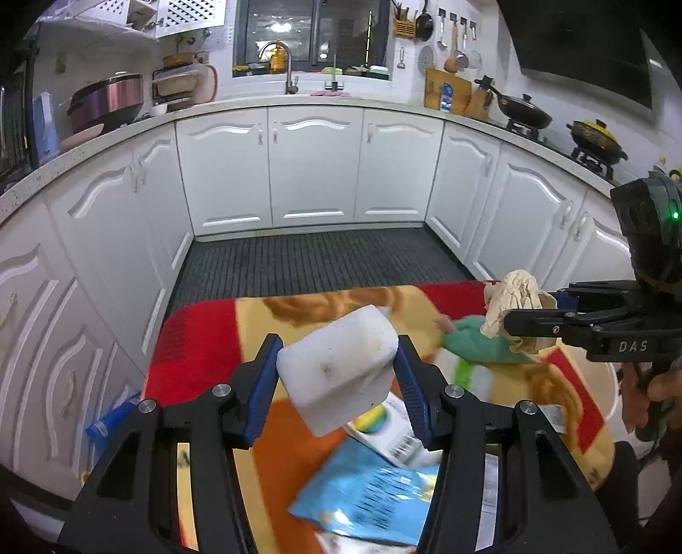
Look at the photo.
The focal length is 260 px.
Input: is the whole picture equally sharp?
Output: no, the items at the bottom look blurry
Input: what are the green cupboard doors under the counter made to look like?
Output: the cupboard doors are white, not green, with raised arched panels
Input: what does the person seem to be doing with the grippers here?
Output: picking up and sorting household items
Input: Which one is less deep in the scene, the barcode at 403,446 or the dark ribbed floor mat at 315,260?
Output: The barcode
